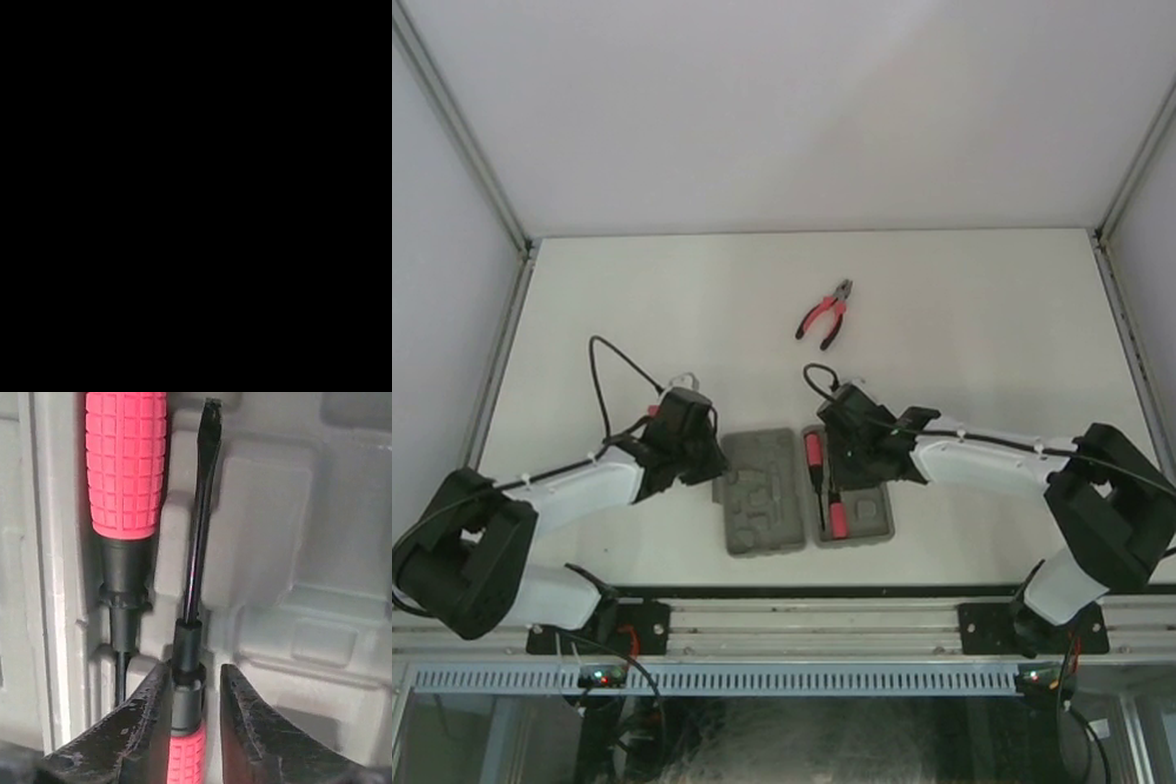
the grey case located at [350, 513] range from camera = 131 mm
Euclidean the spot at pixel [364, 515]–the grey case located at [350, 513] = 4 mm
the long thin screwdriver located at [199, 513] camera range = 133 mm
